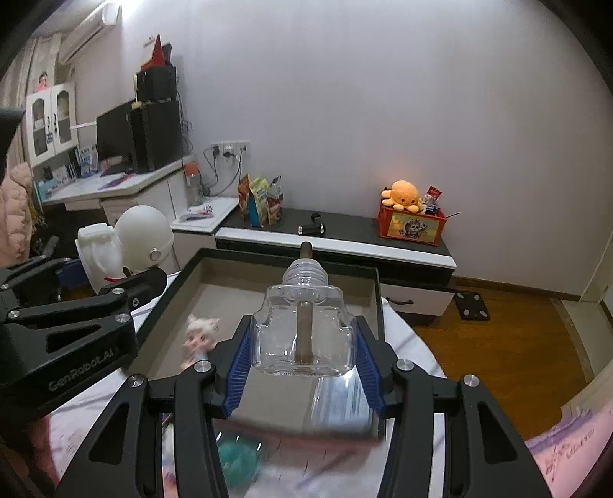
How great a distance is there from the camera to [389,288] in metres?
1.065

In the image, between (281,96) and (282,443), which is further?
(281,96)

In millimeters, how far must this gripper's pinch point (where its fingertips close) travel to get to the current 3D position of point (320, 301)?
28

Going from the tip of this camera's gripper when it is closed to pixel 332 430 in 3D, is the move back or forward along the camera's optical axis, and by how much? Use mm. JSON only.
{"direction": "forward", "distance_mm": 48}

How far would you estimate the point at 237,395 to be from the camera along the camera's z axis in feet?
0.249

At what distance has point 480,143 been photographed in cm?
88.5

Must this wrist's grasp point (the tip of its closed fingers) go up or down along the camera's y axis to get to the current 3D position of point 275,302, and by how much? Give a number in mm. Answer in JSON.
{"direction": "up", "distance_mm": 18}

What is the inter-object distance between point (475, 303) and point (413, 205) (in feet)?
2.852

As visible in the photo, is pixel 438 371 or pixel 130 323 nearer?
pixel 130 323

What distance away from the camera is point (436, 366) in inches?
10.02

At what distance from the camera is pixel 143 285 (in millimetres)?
112

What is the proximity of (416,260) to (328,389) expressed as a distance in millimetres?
913

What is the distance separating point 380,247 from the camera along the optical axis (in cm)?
103.9

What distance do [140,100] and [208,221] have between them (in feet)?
2.587

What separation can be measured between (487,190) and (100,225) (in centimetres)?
157.0

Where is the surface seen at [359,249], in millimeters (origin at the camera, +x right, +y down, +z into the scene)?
(254, -57, 1021)

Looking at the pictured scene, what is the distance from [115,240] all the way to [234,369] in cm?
10.3

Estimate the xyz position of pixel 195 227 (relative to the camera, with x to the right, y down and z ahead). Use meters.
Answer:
(-0.530, -0.174, 1.084)

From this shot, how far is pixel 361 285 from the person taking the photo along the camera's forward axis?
1.116ft

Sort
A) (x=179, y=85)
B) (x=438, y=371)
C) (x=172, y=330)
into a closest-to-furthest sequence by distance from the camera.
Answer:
(x=438, y=371) → (x=172, y=330) → (x=179, y=85)

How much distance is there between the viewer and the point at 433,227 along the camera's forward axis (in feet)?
3.357

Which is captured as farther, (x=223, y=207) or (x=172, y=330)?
(x=223, y=207)

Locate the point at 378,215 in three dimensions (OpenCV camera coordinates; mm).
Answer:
(413, -255, 1211)

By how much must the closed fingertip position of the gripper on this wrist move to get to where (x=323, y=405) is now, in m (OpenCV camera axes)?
(0.020, 0.102, 0.071)

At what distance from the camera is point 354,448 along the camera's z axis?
0.172 meters

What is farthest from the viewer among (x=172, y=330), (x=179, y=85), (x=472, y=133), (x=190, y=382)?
(x=179, y=85)

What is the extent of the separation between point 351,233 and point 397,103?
2.343 ft
